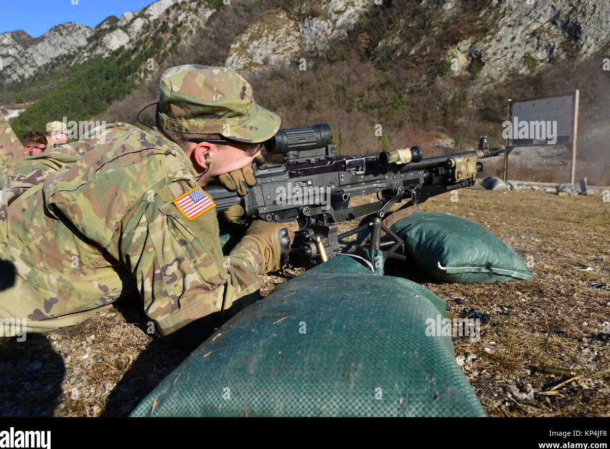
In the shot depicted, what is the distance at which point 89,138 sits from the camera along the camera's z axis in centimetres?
347

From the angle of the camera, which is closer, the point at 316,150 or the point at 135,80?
the point at 316,150

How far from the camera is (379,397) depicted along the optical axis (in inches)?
46.4

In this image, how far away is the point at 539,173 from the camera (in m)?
15.9

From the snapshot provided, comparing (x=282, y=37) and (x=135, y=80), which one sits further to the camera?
(x=135, y=80)

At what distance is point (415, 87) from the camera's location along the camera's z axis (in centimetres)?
2423

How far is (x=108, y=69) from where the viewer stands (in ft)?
143

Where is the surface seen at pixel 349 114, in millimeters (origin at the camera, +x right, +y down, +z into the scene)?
(2335, -5832, 21140)

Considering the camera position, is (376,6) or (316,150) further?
(376,6)

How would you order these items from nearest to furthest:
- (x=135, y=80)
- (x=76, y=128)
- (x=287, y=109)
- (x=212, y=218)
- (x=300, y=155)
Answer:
(x=212, y=218) → (x=300, y=155) → (x=76, y=128) → (x=287, y=109) → (x=135, y=80)

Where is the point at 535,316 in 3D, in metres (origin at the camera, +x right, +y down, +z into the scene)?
(1.47, 0.58, 2.56)

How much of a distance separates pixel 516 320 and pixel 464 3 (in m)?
30.4

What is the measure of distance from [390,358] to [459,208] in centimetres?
672

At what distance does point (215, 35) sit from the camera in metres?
34.7

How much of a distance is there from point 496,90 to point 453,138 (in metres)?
4.62

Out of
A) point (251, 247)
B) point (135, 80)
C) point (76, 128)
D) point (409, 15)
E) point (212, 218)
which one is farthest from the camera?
point (135, 80)

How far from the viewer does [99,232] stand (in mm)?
1810

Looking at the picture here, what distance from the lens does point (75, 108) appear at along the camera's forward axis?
34806 mm

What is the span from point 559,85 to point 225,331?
26206 mm

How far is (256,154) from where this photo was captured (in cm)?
258

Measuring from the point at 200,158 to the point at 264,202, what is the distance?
1.00 meters

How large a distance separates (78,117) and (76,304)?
120ft

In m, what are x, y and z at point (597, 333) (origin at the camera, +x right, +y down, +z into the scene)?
(1.69, 0.63, 2.33)
